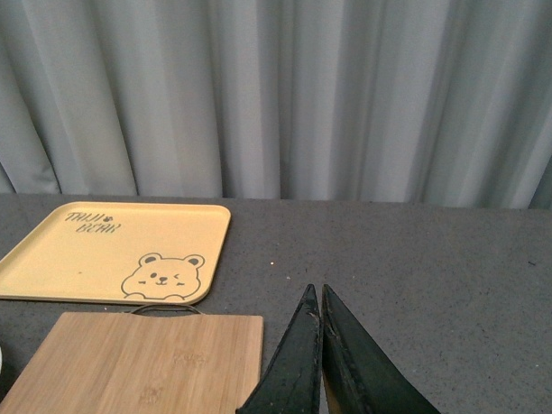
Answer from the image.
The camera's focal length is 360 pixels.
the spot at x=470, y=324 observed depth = 41.9 cm.
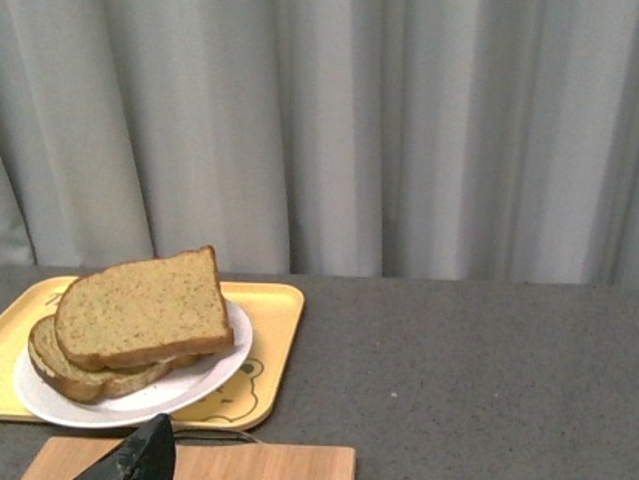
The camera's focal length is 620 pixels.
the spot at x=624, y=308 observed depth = 64.0 cm.
